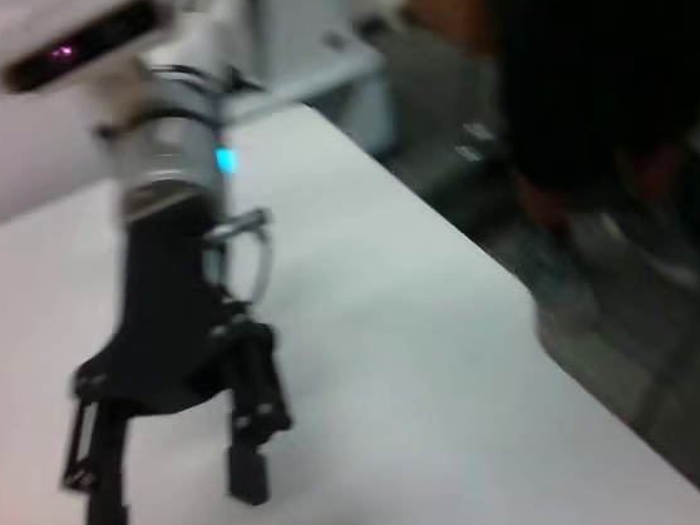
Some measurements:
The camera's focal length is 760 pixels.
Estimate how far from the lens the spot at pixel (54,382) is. 51 centimeters.
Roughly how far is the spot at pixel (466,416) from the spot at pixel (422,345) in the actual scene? 6 centimeters.
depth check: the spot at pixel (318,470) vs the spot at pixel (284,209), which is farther The spot at pixel (284,209).
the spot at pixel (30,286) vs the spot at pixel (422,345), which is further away The spot at pixel (30,286).
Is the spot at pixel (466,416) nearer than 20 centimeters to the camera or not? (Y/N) N.
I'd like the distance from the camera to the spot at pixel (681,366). 138 centimeters.
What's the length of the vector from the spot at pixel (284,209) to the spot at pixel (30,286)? 22 centimeters.
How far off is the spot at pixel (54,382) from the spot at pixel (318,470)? 22 centimeters.
